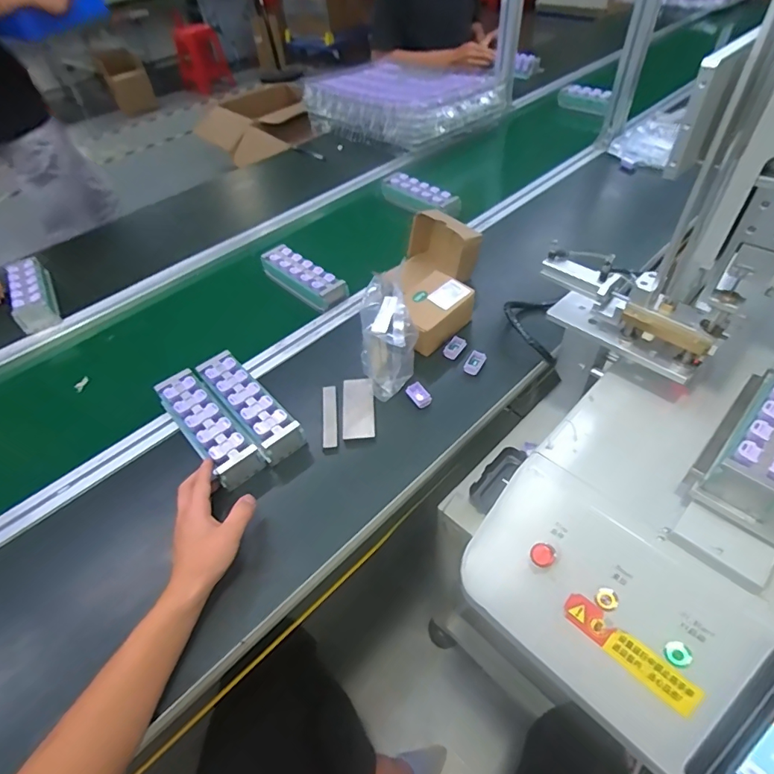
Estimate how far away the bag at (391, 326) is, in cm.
65.3
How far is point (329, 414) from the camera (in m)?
0.643
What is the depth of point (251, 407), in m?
0.615
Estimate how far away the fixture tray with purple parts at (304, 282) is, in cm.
85.6
